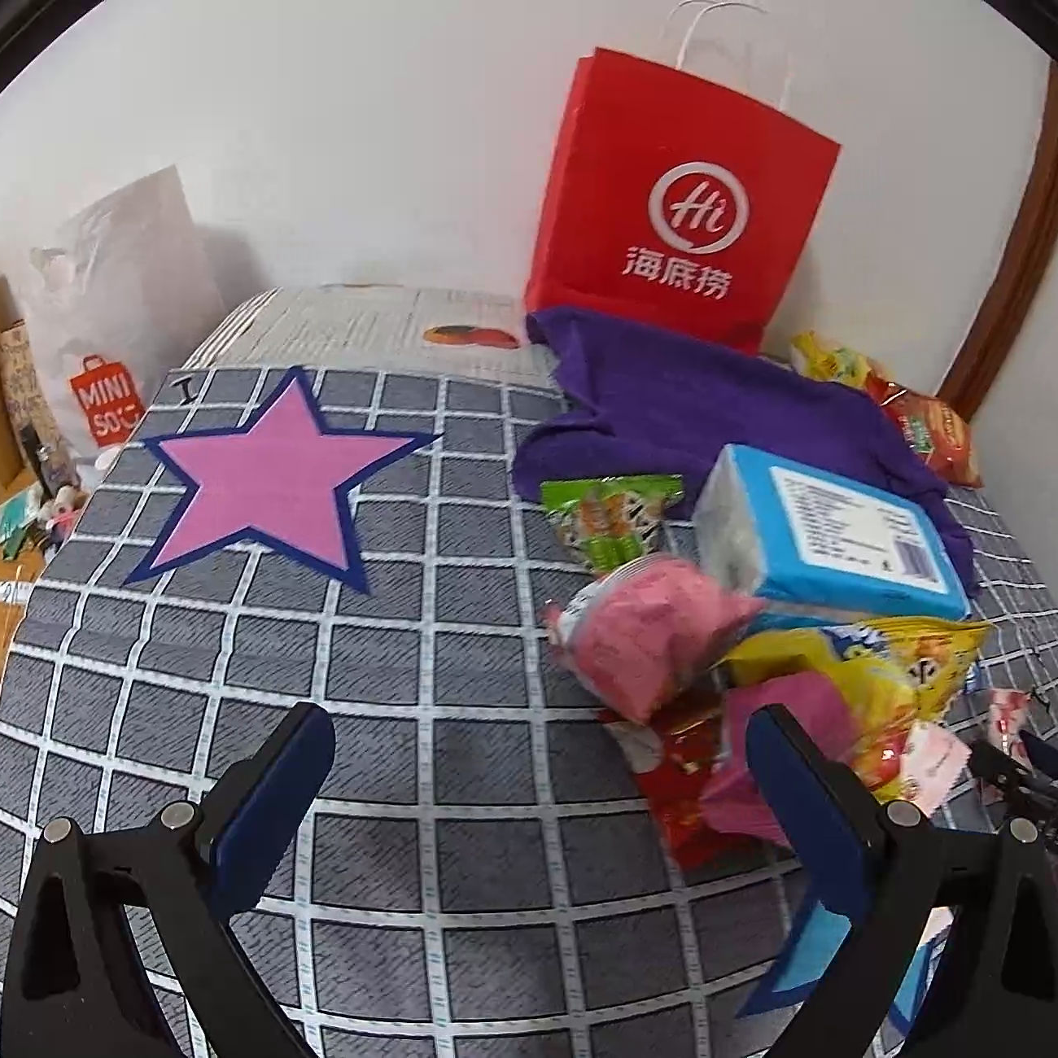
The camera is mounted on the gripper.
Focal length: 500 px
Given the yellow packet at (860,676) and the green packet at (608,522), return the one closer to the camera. The yellow packet is nearer.
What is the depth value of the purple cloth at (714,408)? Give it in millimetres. The camera is 375 millimetres from the purple cloth at (714,408).
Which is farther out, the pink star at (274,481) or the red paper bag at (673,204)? Probably the red paper bag.
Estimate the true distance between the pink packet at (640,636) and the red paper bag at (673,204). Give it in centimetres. About 35.2 centimetres apart.
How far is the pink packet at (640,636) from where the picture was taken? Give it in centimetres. The pink packet at (640,636) sits about 16.5 centimetres away.
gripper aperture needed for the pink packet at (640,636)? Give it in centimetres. I'd say 5.9 centimetres.
